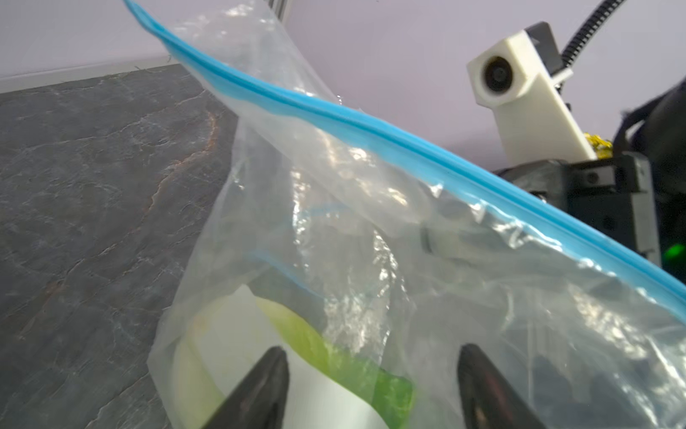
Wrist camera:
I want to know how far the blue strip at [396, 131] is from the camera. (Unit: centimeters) It's roughly 9.2 cm from the lens.
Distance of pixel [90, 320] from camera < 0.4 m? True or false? True.
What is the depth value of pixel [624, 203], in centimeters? Maybe 11.2 cm.
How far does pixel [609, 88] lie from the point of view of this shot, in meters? Looks like 0.415 m.
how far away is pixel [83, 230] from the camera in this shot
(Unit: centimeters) That's 28.7 cm.
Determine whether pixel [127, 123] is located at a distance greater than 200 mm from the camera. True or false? True.
